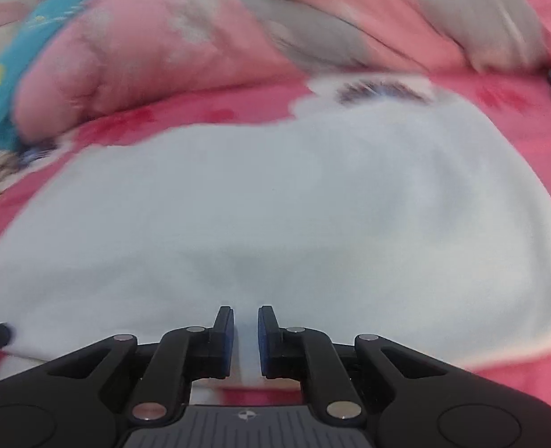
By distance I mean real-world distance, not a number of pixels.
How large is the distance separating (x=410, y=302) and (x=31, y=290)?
0.895ft

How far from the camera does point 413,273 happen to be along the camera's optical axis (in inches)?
7.02

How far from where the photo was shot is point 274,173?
280mm

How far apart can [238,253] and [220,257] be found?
1.2 centimetres

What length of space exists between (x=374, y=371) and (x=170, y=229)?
19.5 centimetres

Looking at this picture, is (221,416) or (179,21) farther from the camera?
(179,21)

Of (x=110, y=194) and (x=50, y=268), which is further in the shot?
(x=110, y=194)

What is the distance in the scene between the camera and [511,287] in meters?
0.159

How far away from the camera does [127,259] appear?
0.213 meters

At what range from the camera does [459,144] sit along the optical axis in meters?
0.260

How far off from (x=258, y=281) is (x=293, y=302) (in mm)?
24

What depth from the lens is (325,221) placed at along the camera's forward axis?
0.222 metres

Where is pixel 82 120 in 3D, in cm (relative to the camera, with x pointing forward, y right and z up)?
(53.7, -36.1, 20.2)

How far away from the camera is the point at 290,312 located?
17.4 centimetres

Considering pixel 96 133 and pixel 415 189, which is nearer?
pixel 415 189

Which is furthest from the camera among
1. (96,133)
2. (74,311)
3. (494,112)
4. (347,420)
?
(96,133)

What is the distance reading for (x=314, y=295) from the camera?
180mm

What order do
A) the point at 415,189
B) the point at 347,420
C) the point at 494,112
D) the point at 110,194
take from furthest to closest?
the point at 494,112, the point at 110,194, the point at 415,189, the point at 347,420

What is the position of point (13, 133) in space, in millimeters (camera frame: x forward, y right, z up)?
(477, -496, 181)

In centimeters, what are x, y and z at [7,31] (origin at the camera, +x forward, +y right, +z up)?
(92.9, -115.6, 88.1)

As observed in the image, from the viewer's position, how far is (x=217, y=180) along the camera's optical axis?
0.287 metres

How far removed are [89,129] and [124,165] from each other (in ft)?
0.860

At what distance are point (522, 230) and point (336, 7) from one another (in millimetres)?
420
